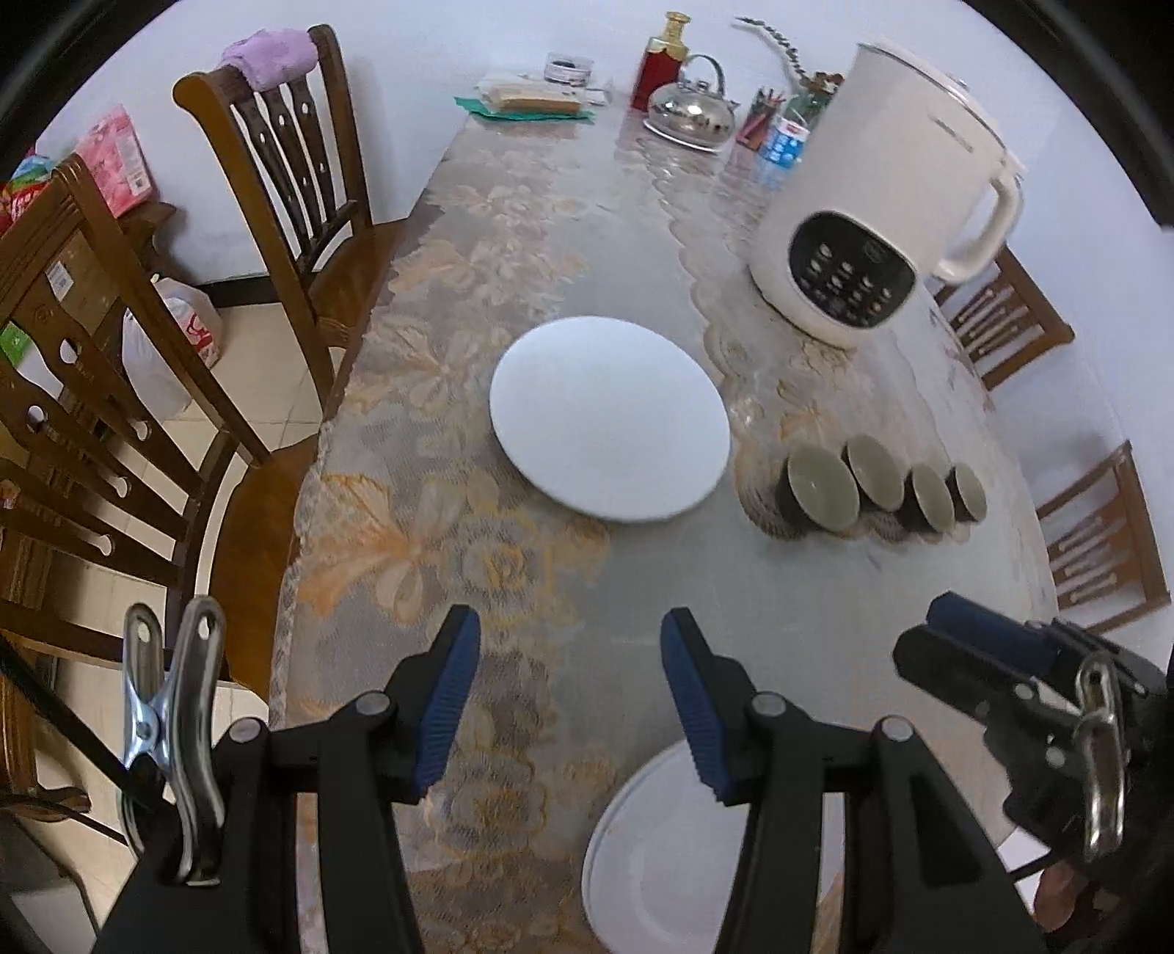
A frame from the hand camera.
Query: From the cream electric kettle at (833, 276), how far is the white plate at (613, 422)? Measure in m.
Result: 0.234 m
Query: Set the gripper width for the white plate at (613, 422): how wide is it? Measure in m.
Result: 0.148 m
